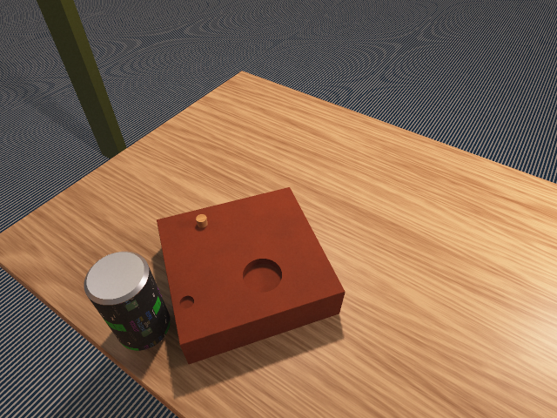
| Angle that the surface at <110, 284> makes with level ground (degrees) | 0 |
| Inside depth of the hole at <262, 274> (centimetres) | 1.2 |
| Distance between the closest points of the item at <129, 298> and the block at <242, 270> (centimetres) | 1.1 |
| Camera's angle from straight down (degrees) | 42 |
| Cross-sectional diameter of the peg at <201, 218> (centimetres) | 1.4 |
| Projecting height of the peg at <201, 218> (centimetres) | 1.2 |
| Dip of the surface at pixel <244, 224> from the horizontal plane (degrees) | 0 |
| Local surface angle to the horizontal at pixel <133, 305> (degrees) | 90 |
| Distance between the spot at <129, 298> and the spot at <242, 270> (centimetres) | 14.3 |
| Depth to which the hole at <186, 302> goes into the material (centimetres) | 0.5 |
